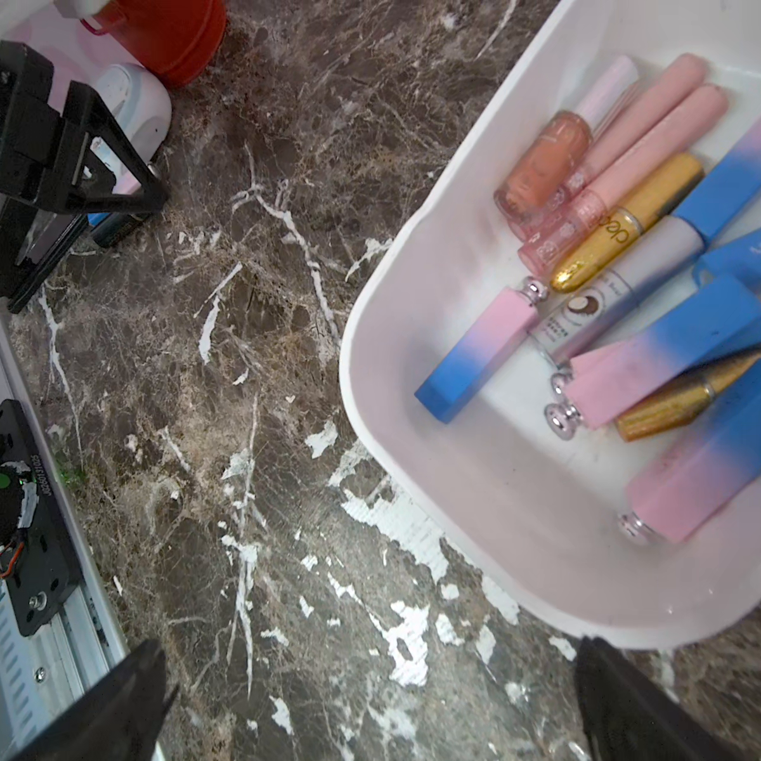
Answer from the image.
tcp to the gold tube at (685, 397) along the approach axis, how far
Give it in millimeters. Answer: 92 mm along the approach axis.
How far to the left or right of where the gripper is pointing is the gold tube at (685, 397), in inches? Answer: About 5.1 in to the right, I think.
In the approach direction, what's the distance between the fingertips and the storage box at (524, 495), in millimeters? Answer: About 101 mm along the axis.
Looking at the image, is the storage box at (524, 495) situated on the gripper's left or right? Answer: The answer is right.
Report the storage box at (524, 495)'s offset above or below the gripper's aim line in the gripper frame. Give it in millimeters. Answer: Shift 51 mm down.
